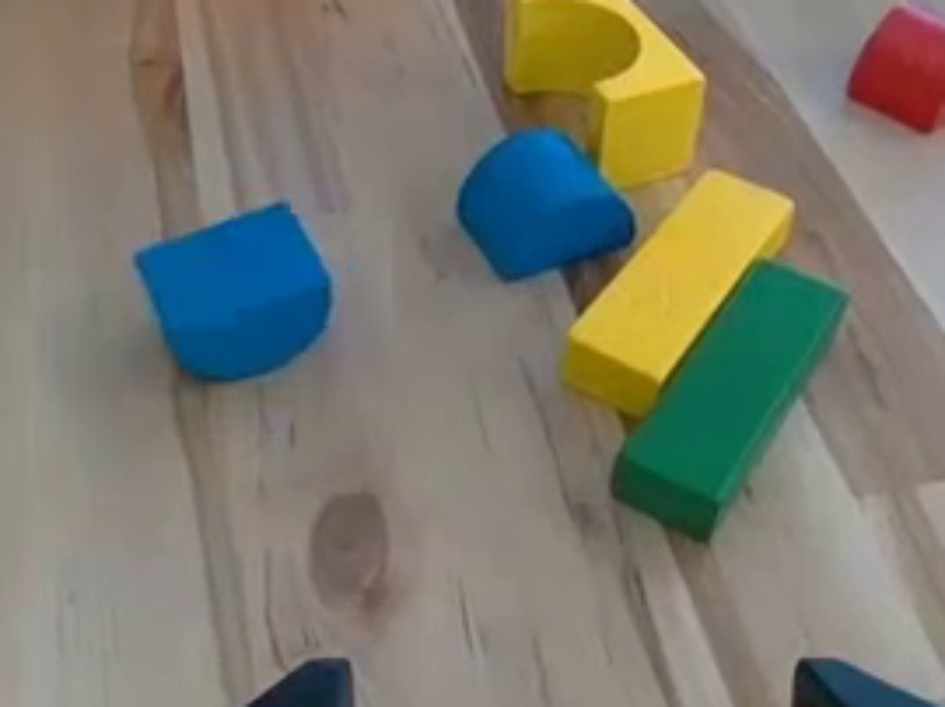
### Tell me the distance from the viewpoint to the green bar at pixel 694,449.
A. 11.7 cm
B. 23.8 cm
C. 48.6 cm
B

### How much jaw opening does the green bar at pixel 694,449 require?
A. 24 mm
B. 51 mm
A

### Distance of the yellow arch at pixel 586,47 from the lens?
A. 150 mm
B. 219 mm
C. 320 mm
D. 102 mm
C

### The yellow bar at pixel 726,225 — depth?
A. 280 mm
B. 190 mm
A

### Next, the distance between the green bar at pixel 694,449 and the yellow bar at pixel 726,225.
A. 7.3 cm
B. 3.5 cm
A

